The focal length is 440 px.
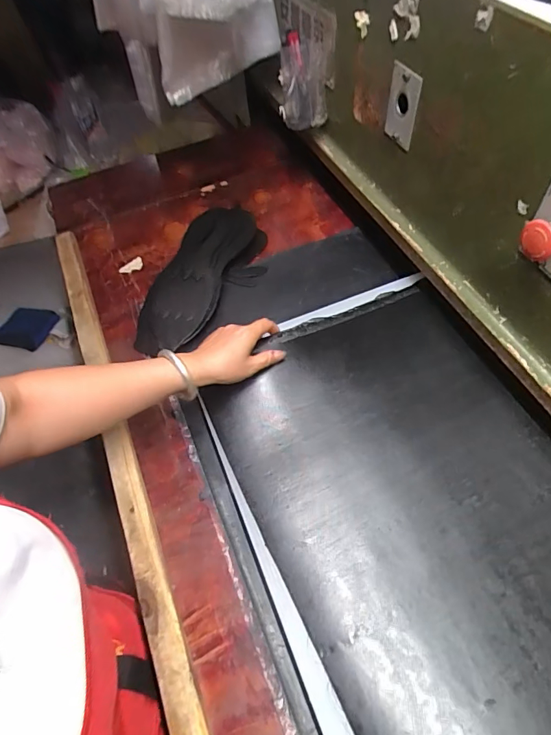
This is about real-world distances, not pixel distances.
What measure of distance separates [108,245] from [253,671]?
2.292ft

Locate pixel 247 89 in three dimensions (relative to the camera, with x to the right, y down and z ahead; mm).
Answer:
(-58, -573, 909)

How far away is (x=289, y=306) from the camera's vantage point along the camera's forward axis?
0.688 metres

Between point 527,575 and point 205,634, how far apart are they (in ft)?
1.085

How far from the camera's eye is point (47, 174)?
1181 millimetres

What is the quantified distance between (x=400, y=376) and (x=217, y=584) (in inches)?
13.22

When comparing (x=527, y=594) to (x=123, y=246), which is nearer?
(x=527, y=594)

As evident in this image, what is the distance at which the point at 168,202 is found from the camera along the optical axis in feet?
2.785

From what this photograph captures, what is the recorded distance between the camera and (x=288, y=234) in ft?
2.613

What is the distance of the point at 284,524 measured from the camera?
48.4 cm

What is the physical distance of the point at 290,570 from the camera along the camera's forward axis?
457mm

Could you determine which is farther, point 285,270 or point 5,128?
point 5,128

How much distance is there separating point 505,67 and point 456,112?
86mm

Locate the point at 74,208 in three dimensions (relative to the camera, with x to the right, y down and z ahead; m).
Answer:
(-0.390, -0.309, 0.857)

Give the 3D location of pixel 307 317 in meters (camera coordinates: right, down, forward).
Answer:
(0.046, -0.072, 0.637)

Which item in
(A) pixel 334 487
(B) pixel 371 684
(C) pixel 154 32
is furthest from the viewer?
(C) pixel 154 32

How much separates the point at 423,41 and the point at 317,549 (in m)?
0.586

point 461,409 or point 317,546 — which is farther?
point 461,409

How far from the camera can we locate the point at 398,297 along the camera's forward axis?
65.9 cm

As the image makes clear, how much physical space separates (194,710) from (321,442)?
0.290 meters

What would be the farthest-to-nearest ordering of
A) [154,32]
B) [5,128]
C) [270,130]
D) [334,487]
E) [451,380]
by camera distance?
1. [5,128]
2. [270,130]
3. [154,32]
4. [451,380]
5. [334,487]

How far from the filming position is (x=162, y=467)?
564mm

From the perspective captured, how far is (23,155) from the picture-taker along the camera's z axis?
1.163 m
